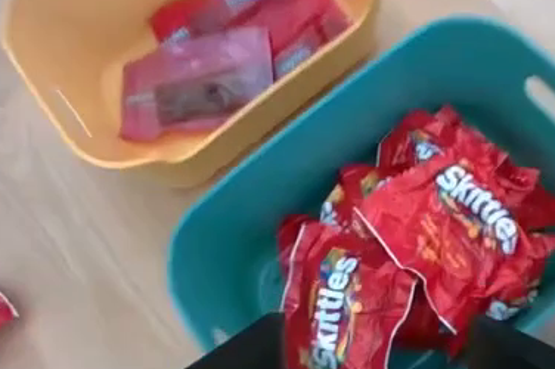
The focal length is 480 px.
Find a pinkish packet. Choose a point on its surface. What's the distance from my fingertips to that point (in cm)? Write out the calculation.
Where the fingertips would meet: at (380, 328), depth ≈ 10.9 cm
Pinkish packet: at (200, 78), depth ≈ 31.7 cm
Ahead = object depth - fingertip depth = 31.7 - 10.9 = 20.8 cm
Right of the fingertips ≈ -9.9 cm
Down from the fingertips ≈ -13.0 cm
Distance = √(ahead² + right² + down²) = √(20.8² + (-9.9)² + (-13.0)²) = 26.5 cm
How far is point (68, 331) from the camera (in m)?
0.308
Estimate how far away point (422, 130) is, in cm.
26.2
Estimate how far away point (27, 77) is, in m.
0.257
